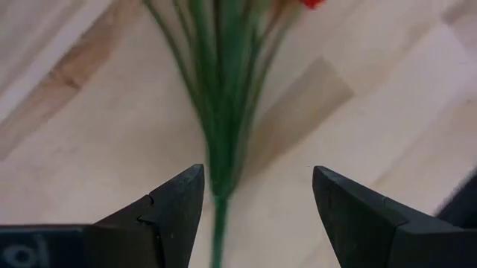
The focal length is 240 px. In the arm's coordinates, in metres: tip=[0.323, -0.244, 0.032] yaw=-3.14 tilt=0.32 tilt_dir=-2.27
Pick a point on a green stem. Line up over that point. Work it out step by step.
Green stem: pixel (218, 175)
Where the gripper would land: (247, 164)
Gap right in the picture ≈ -0.016 m
Gap up in the picture ≈ -0.005 m
Picture right, in the arm's axes = (cos(yaw), sin(yaw)) = (cos(-3.14), sin(-3.14)) = (-1.000, -0.002)
Picture up, in the arm's axes = (-sin(yaw), cos(yaw)) = (0.002, -1.000)
Move = gap right · picture right + gap up · picture up = -0.016 · (-1.000, -0.002) + (-0.005) · (0.002, -1.000) = (0.016, 0.005) m
Target = tip + move = (0.323, -0.244) + (0.016, 0.005) = (0.339, -0.239) m
Length of the move = √(0.016² + 0.005²) = 0.017 m
Lined up before the move (within 0.02 m)? 0.017 < 0.02, so yes
